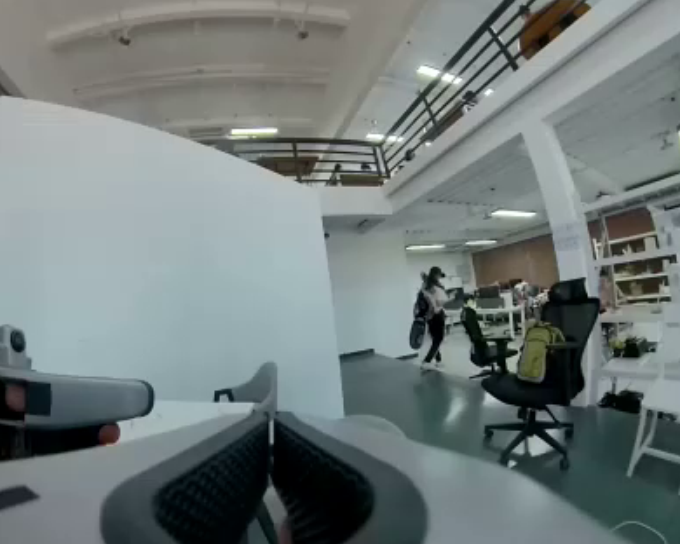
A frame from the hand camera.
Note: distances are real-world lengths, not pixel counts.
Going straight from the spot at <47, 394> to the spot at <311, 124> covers 7.76m.
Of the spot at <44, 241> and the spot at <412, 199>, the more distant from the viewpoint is the spot at <412, 199>.
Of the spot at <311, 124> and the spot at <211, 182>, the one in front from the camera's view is the spot at <211, 182>.
